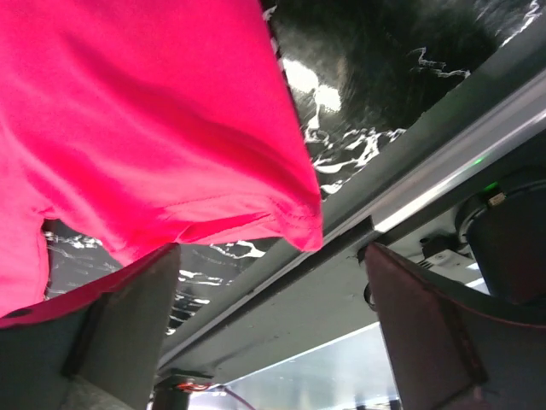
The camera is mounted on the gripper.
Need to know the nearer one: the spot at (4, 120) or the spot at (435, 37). the spot at (435, 37)
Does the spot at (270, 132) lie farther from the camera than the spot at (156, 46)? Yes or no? yes
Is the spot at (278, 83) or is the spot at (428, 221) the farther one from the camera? the spot at (428, 221)
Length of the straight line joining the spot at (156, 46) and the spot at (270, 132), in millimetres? 59 millimetres
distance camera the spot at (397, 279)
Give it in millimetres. 115 millimetres
